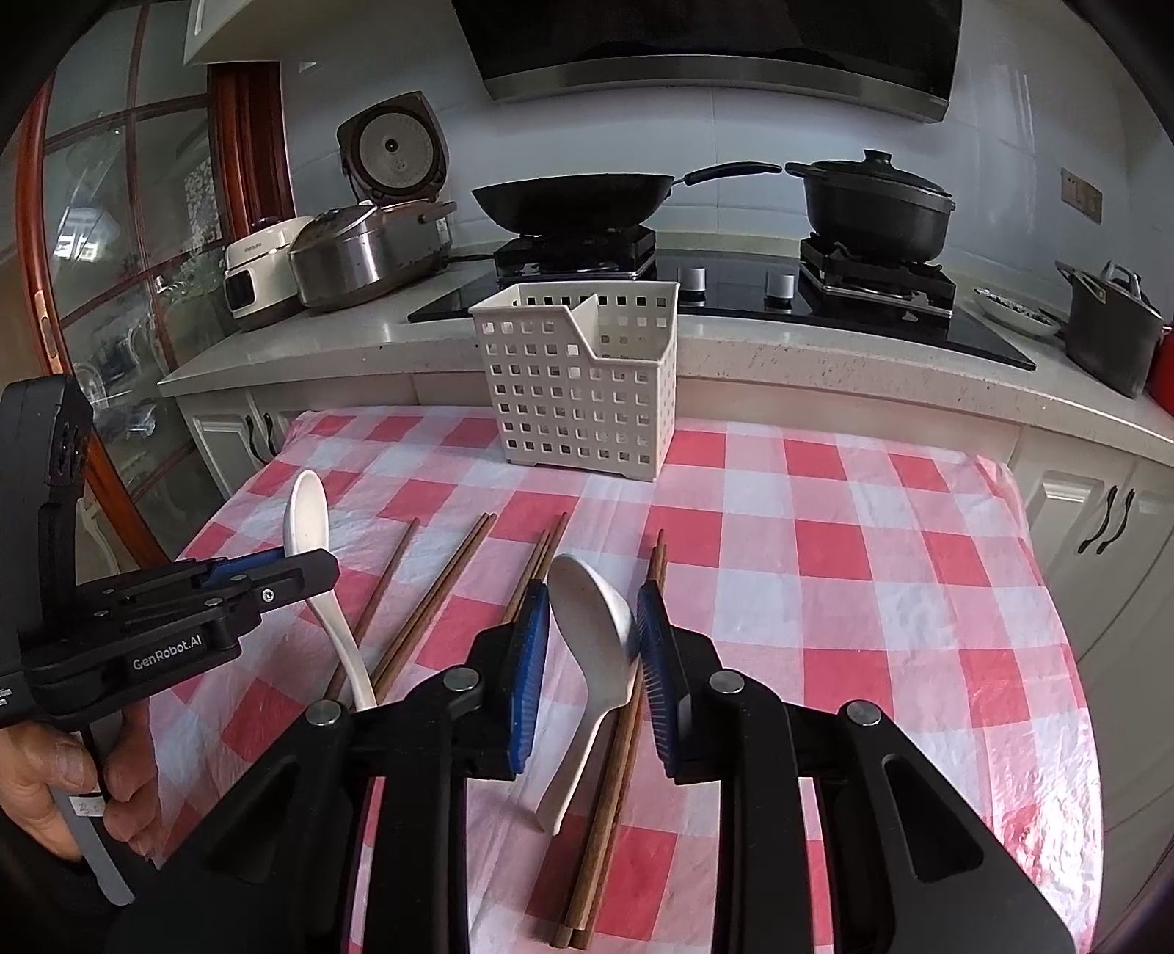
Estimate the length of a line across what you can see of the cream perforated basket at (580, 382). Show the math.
Actual size ≈ 16.3 cm
Opposite edges: (575, 282), (575, 469)
Apparent size = 469 - 282 = 187 px
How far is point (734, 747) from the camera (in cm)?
6.2
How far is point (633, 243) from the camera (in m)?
0.545
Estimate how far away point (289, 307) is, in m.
0.787
